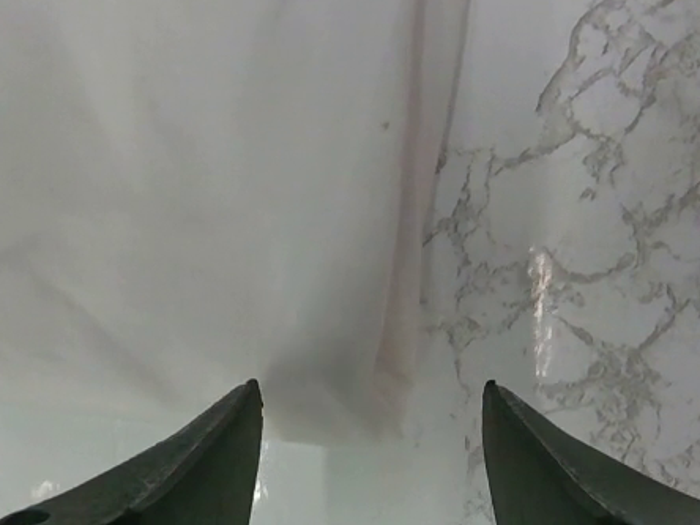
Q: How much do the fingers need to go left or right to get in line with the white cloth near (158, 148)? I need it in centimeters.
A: Probably 6.1 centimetres left.
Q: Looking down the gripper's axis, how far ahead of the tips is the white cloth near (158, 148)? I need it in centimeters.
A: About 7.0 centimetres, forward only.
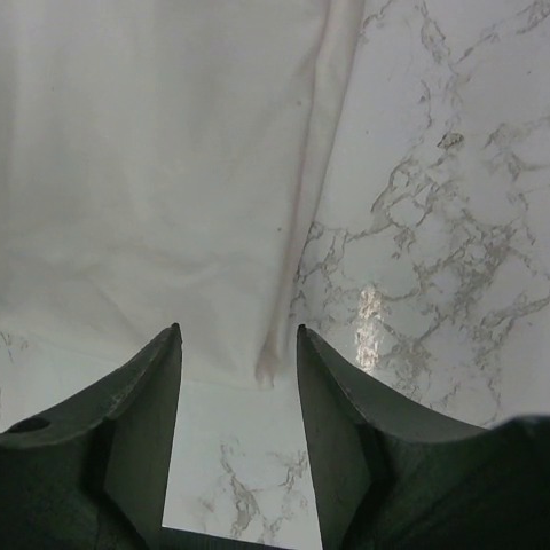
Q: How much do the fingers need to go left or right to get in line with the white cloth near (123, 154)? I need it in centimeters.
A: Probably 6.5 centimetres left.
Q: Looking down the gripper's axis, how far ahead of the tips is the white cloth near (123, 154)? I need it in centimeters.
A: About 13.5 centimetres, forward only.
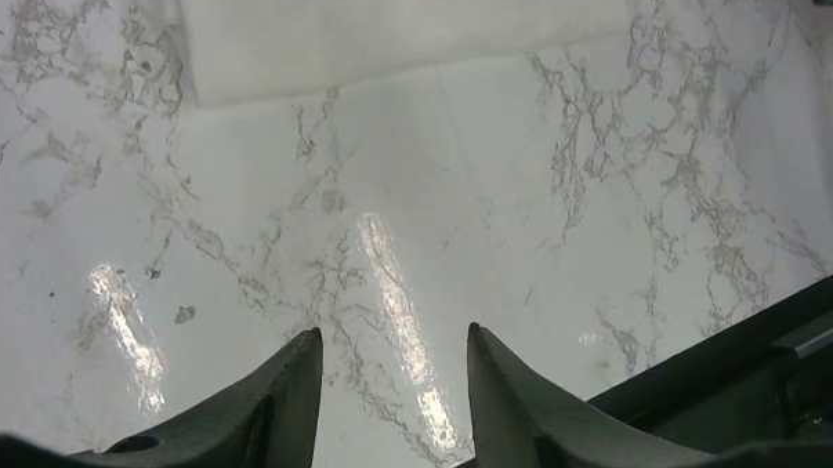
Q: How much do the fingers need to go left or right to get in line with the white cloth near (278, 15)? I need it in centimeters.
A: Probably 5.2 centimetres left.
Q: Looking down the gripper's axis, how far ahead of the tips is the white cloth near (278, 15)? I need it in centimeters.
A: About 16.1 centimetres, forward only.
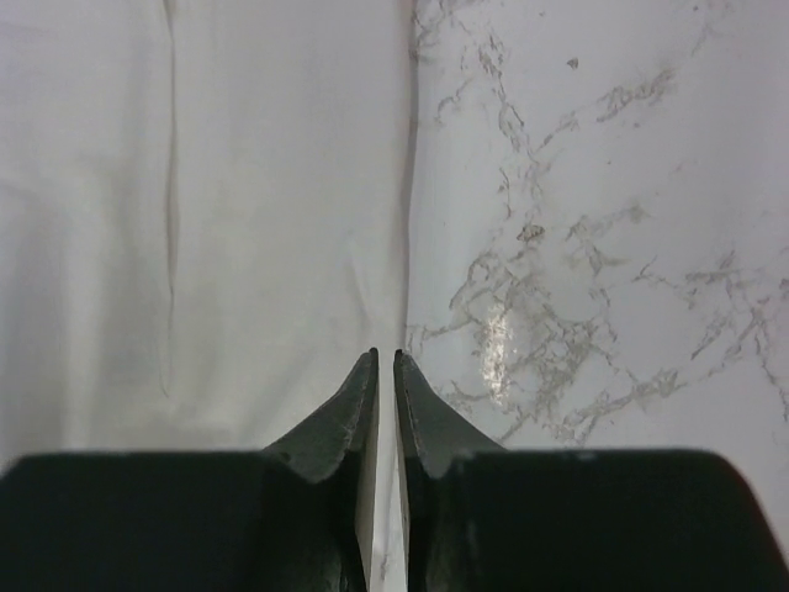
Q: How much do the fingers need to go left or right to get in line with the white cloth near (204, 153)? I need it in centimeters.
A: Probably 9.3 centimetres left.
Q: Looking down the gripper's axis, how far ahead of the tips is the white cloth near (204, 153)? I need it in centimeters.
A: About 13.3 centimetres, forward only.
